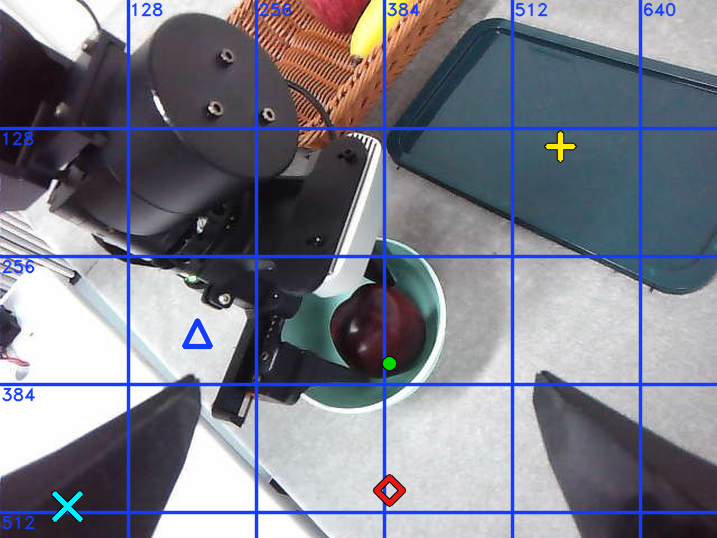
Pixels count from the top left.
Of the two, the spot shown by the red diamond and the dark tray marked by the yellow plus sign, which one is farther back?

the dark tray marked by the yellow plus sign

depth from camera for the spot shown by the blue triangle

around 438 millimeters

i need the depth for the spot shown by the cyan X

around 76 millimeters

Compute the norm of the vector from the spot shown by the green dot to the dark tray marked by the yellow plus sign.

around 213 millimeters

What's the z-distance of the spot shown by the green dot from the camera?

around 325 millimeters

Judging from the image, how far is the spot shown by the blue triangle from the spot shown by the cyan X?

around 377 millimeters

